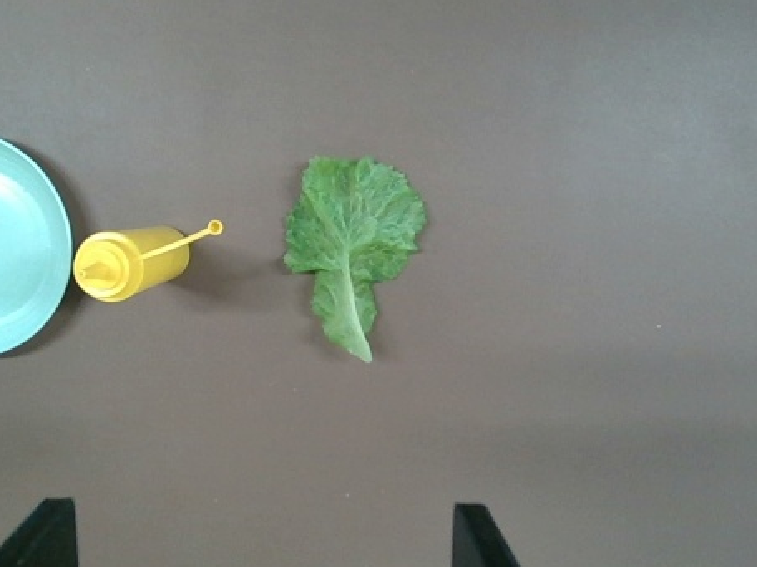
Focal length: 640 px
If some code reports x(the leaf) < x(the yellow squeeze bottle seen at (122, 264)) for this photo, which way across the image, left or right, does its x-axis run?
Left.

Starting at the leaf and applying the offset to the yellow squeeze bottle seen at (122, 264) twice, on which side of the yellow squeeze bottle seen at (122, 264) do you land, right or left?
Left.

